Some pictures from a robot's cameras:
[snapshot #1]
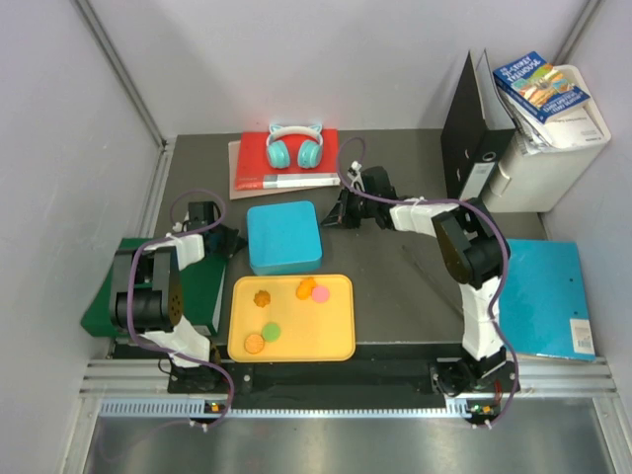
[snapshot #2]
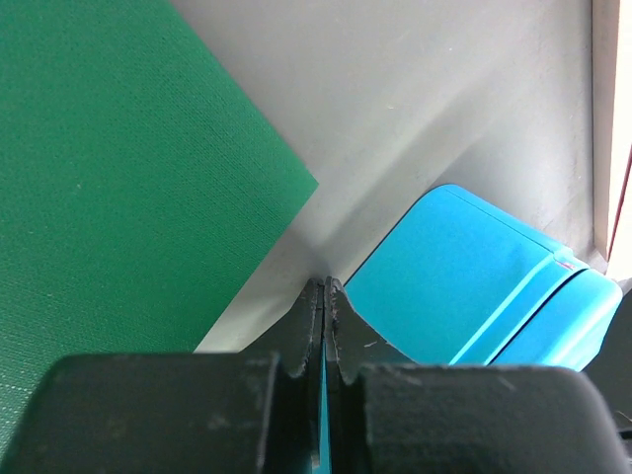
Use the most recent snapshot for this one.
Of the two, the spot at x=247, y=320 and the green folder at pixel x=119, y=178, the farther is the spot at x=247, y=320.
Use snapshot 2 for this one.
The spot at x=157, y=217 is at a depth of 8.8 centimetres.
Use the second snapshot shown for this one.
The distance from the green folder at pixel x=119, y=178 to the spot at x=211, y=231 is 2.6 centimetres.
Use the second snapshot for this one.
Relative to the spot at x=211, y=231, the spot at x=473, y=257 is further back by 3.9 centimetres.
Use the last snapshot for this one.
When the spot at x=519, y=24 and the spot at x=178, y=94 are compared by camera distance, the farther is the spot at x=519, y=24.
